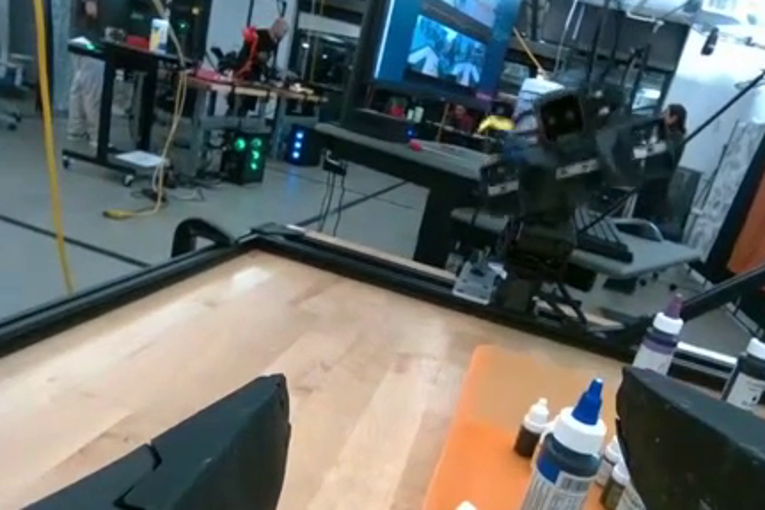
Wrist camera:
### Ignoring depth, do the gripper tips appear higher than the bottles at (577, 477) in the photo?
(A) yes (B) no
(A)

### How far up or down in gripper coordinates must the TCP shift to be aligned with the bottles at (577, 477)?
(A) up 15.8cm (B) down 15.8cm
(B)

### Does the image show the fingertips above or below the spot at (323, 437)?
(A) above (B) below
(A)

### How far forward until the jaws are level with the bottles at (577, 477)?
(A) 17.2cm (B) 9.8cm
(A)

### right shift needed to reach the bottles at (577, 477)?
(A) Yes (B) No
(A)

